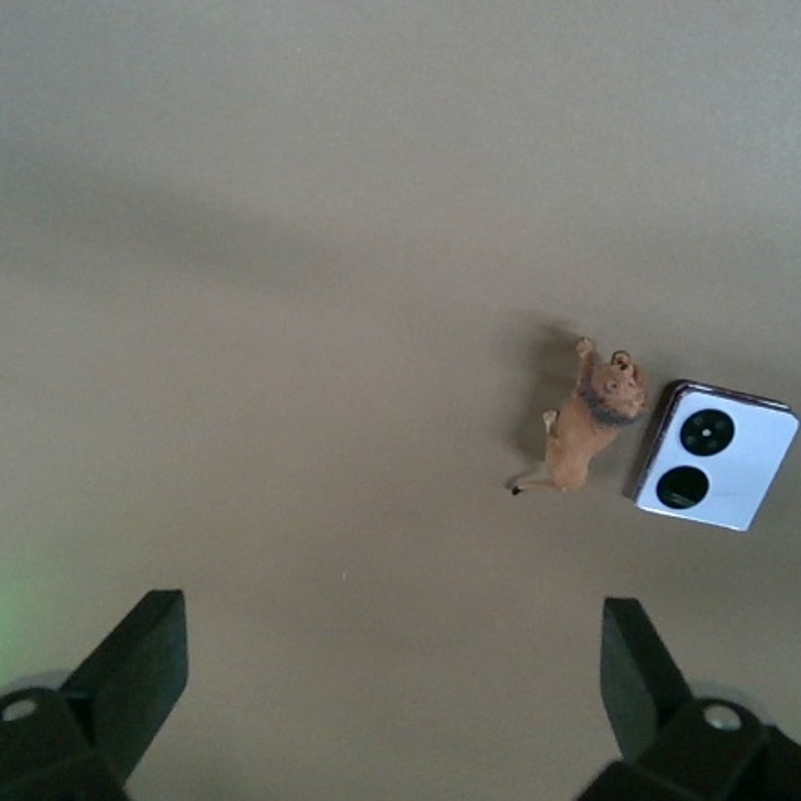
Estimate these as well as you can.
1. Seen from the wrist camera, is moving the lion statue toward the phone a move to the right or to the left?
Right
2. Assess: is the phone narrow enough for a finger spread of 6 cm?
No
